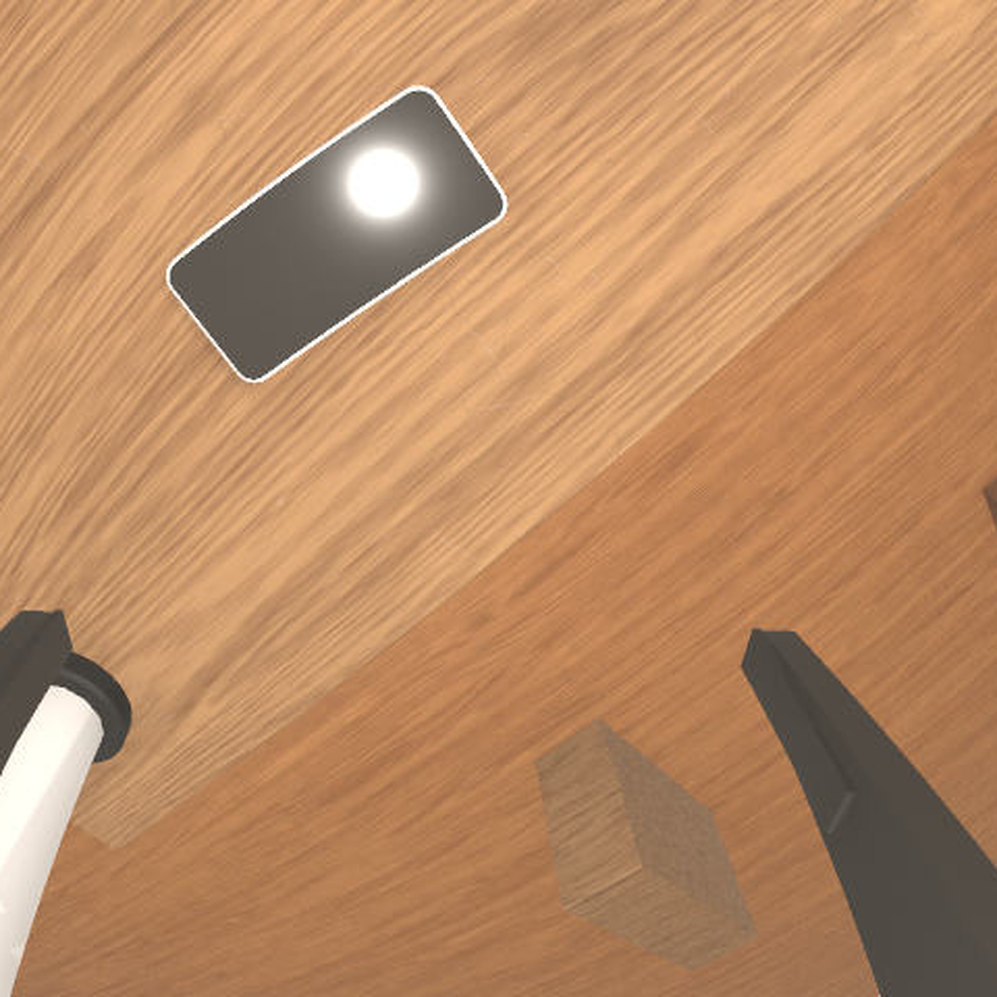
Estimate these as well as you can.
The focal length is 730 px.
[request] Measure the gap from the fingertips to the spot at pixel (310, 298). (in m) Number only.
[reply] 0.253
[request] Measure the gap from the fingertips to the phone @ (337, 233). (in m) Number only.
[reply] 0.253
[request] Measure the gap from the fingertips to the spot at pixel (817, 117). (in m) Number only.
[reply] 0.346
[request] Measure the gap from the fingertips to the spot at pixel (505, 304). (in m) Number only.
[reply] 0.262
